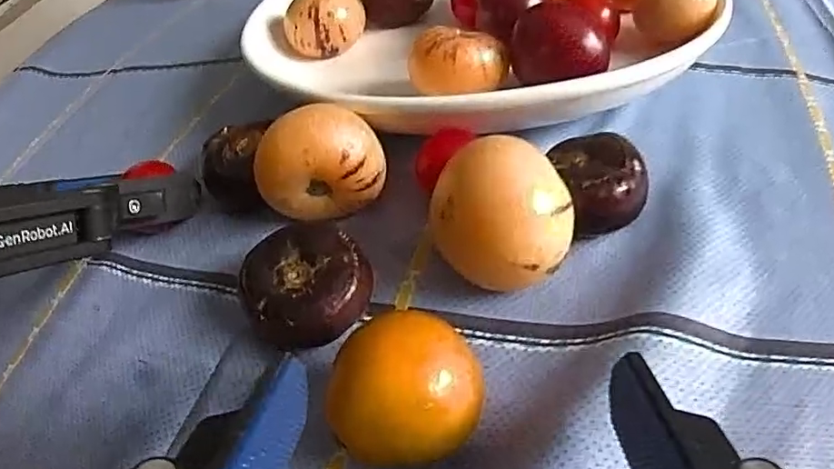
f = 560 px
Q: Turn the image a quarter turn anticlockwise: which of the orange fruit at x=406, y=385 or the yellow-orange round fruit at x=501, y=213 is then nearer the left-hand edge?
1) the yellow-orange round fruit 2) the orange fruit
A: 1) the yellow-orange round fruit
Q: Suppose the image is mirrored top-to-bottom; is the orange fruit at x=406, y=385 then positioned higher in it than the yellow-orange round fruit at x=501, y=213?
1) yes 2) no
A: 1) yes
